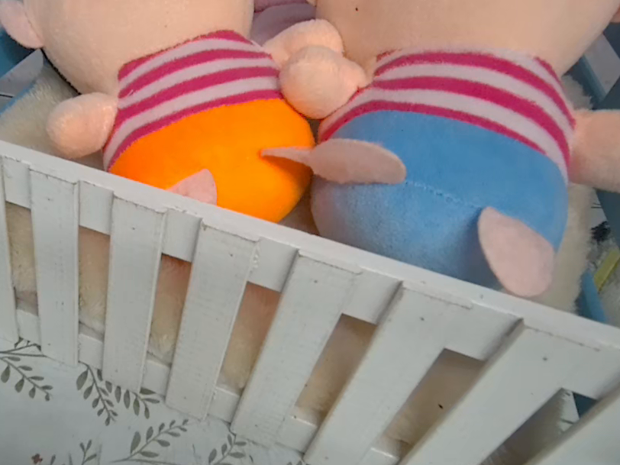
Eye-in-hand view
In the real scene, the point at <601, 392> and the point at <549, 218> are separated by 0.055 meters, point to point.
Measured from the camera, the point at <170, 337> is 0.198 meters away.
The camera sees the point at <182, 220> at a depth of 0.165 meters.
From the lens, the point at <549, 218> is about 0.206 meters away.
